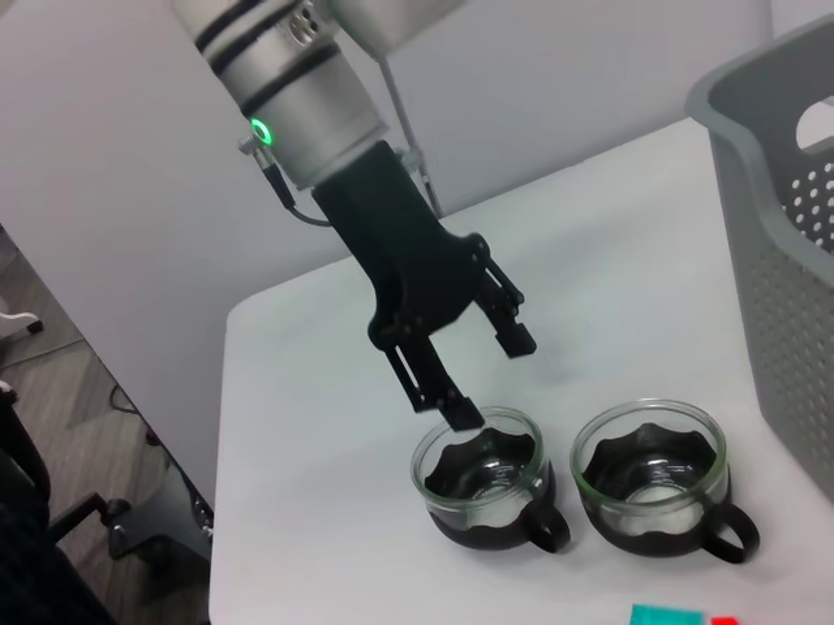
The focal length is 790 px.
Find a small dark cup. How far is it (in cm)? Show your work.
Location: (649, 469)
Endpoints: (629, 404), (683, 553)
Size in the image = √((683 - 629)² + (553 - 404)²) = 158 px
Actual size ≈ 7.9 cm
Depth = focal length · actual size / size in the image = 790 · 7.9 / 158 = 39.5 cm
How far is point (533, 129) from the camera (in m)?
0.76
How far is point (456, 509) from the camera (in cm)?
41.5
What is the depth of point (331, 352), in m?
0.65
